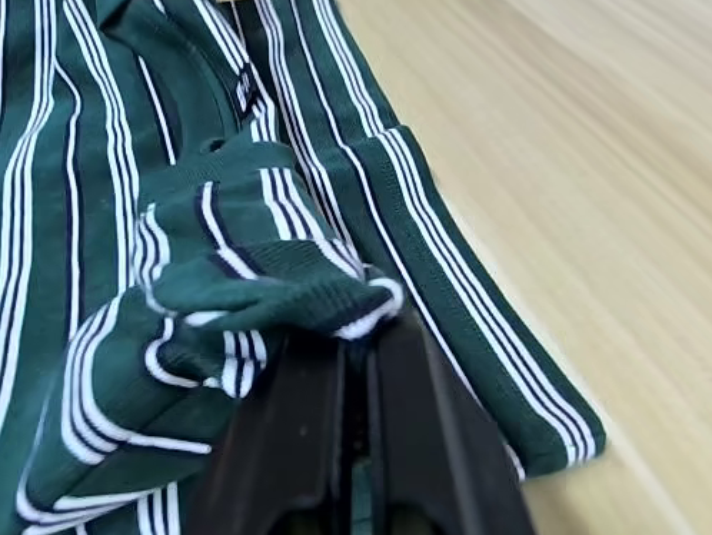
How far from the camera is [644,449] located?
12.7 cm

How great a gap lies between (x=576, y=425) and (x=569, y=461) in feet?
0.04

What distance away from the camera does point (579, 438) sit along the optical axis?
5.02 inches

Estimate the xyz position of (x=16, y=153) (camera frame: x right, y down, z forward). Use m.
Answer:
(-0.139, -0.047, 0.179)

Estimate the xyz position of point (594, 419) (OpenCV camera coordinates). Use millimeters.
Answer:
(72, 46, 131)

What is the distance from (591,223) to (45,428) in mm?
196

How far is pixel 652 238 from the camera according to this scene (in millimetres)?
171

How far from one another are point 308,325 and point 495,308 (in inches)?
3.86

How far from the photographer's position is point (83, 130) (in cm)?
18.3

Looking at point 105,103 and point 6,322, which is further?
point 105,103

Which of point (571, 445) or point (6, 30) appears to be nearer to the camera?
point (571, 445)

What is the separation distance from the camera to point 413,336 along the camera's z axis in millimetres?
72

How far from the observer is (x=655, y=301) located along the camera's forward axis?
15.5cm

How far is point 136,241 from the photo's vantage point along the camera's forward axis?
5.86 inches

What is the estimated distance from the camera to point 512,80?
0.759 feet

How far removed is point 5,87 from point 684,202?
31.0 centimetres

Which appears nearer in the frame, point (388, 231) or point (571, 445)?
point (571, 445)

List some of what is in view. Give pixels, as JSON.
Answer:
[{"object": "cloth", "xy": [275, 282]}]
